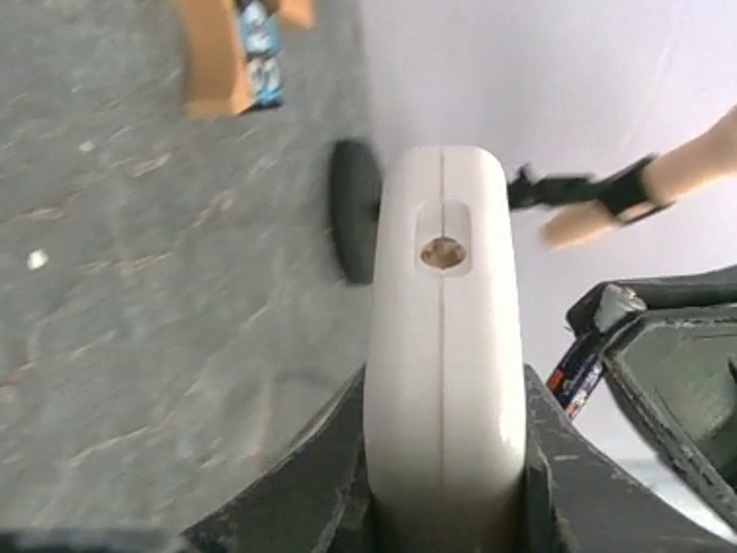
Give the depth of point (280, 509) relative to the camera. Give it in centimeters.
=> 8.7 cm
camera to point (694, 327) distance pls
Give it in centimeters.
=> 18.9 cm
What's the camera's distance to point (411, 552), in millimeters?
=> 91 mm
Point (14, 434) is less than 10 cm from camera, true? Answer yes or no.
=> no
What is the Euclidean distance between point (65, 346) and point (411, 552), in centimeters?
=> 26.1 cm
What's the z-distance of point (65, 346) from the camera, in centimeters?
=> 32.6 cm
